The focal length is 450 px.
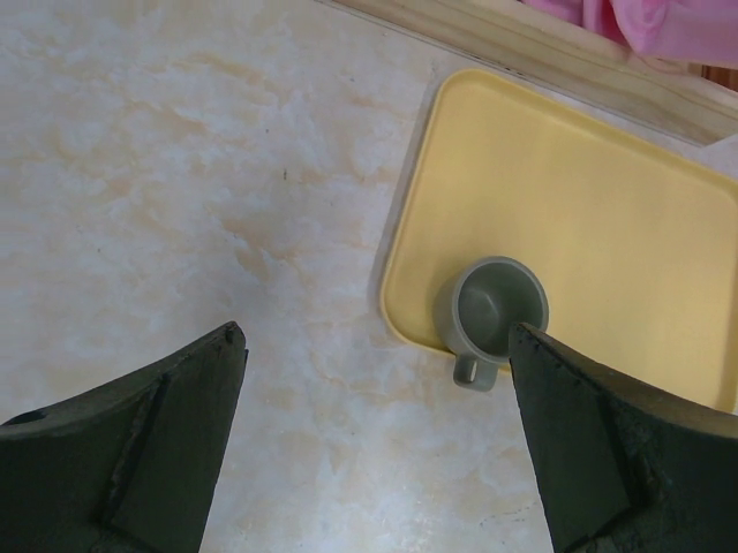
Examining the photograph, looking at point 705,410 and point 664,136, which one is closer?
point 705,410

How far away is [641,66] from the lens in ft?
1.090

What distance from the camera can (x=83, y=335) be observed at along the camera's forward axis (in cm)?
27.4

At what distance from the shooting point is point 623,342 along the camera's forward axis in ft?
1.169

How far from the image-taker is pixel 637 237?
0.373m

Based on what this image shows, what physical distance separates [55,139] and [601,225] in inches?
15.80

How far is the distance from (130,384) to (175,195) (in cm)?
22.9

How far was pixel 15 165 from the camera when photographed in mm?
279

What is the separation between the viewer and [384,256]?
324mm

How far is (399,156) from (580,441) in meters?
0.276

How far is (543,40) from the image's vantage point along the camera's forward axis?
326 millimetres

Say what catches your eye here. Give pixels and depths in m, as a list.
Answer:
- dark grey-green cup (497, 305): 0.322 m

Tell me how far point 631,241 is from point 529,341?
0.990 feet

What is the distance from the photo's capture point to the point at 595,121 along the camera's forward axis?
37.0 centimetres

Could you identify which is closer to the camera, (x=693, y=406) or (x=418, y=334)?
(x=693, y=406)

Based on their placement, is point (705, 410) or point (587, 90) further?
point (587, 90)

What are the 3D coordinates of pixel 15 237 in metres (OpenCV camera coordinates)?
(-0.221, -0.024, 0.273)

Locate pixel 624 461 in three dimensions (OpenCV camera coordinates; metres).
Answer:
(0.042, 0.031, 0.075)
